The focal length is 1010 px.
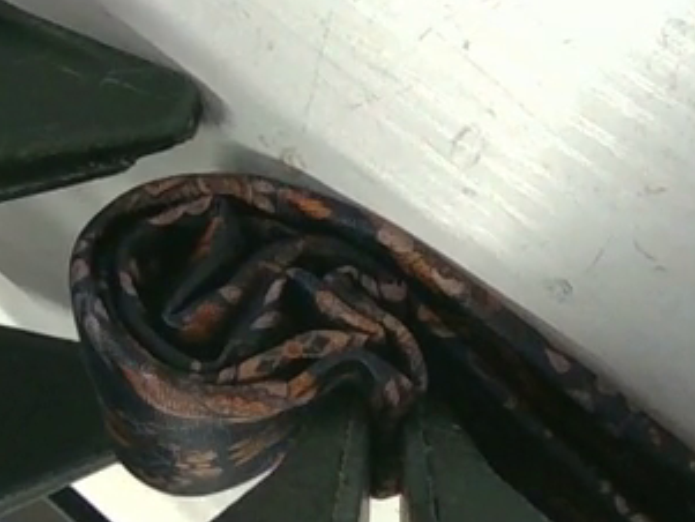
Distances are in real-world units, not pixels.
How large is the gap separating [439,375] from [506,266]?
0.020 metres

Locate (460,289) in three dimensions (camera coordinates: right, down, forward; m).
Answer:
(0.015, 0.004, 0.132)

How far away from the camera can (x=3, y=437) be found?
19.0cm

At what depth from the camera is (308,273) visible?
0.139m

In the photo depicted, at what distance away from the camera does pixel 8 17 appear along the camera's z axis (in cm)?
14.2

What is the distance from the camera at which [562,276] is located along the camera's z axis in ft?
0.402

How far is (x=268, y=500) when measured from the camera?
9.8 cm

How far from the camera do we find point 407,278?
137 millimetres

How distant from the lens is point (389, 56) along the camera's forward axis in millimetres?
120

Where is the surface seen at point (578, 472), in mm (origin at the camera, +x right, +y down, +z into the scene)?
(30, 28, 129)

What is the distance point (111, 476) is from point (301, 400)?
0.162 metres

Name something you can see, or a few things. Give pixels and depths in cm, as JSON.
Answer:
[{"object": "small loose roll", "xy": [222, 310], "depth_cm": 13.7}]

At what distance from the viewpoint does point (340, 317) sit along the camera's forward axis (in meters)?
0.135

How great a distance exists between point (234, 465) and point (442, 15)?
66 millimetres
